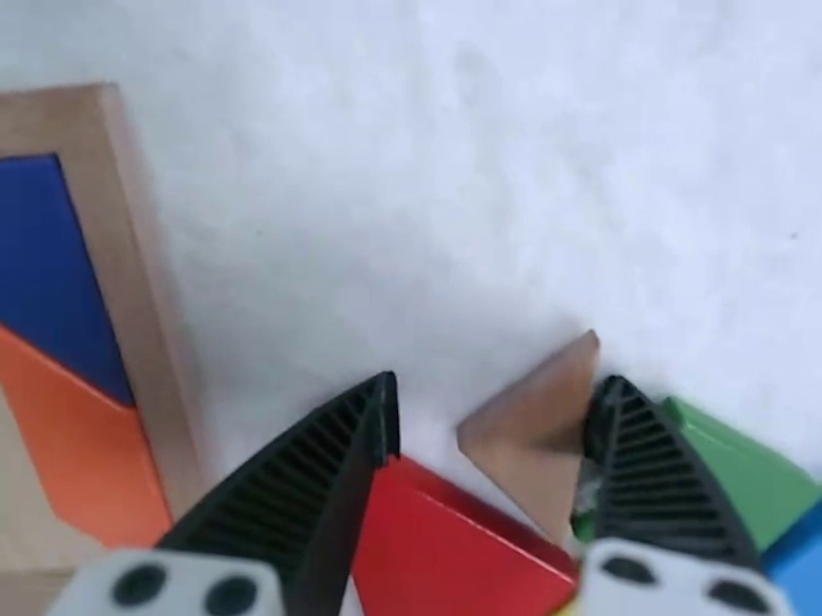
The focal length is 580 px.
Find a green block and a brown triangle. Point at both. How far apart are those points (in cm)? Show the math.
Green block: at (768, 490), depth ≈ 11.4 cm
Brown triangle: at (520, 439), depth ≈ 11.4 cm
Offset across the image ≈ 4.9 cm
Depth offset = 11.4 - 11.4 = 0.0 cm
Straight-line distance = sqrt(offset across the image^2 + depth offset^2) = sqrt(4.9^2 + 0.0^2) = 4.9 cm
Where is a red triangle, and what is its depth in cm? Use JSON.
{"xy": [438, 552], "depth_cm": 13.1}
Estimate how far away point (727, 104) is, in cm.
9.5
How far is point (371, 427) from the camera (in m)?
0.112
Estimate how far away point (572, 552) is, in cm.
13.6
